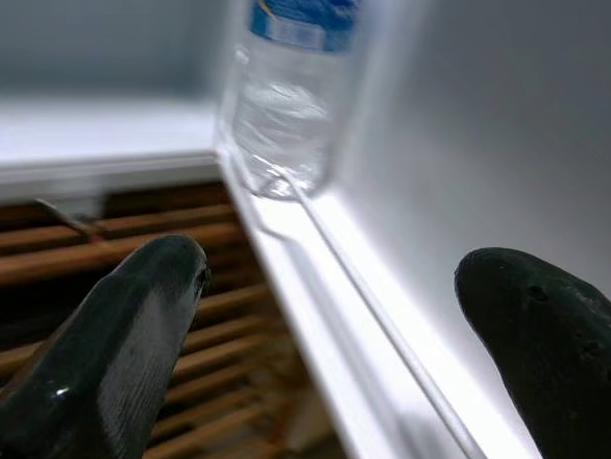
Input: What distance separates the point at (71, 167) from the camera, in cm? Digits only.
Output: 33.3
Input: How much distance separates the camera from the point at (332, 319), in cm? Digits only.
Output: 21.5
Input: Give the depth of the point at (303, 45) relative to the camera. Answer in cm. Digits only.
Output: 23.1
